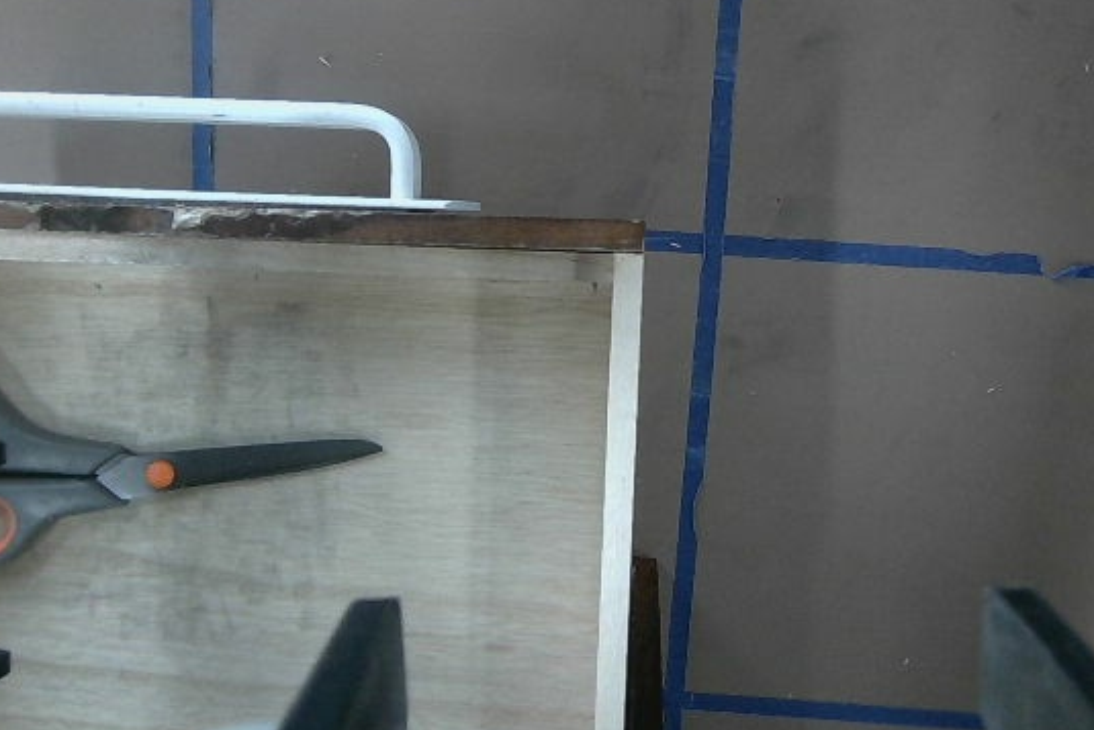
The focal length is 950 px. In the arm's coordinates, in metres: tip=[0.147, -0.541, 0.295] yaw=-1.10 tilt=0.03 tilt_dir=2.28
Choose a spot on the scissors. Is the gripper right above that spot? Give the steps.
Scissors: at (54, 477)
Going straight down, the gripper lands at: (666, 320)
Offset right in the picture: about -0.222 m
Offset up in the picture: about -0.032 m
Picture right, in the arm's axes = (cos(yaw), sin(yaw)) = (cos(-1.10), sin(-1.10)) = (0.454, -0.891)
Picture up, in the arm's axes = (-sin(yaw), cos(yaw)) = (0.891, 0.454)
Move = offset right * picture right + offset up * picture up = -0.222 * (0.454, -0.891) + (-0.032) * (0.891, 0.454) = (-0.129, 0.183) m
Target = tip + move = (0.147, -0.541) + (-0.129, 0.183) = (0.018, -0.358) m
Distance to move = sqrt((-0.129)^2 + 0.183^2) = 0.224 m
Lined up (within 0.02 m)? 0.224 >= 0.02, so no
